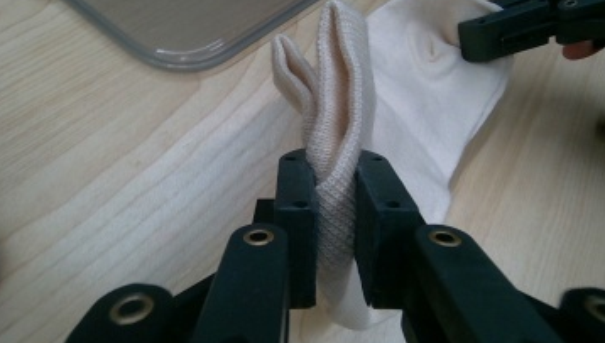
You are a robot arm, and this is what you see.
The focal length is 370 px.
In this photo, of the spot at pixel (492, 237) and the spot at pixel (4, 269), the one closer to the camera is the spot at pixel (4, 269).
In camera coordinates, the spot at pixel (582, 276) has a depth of 0.188 metres.
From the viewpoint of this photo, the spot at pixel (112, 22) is 0.197 metres away.
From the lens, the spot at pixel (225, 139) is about 0.179 metres away.
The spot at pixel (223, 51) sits 0.206 metres from the camera.
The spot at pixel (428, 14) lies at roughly 0.190 metres from the camera.
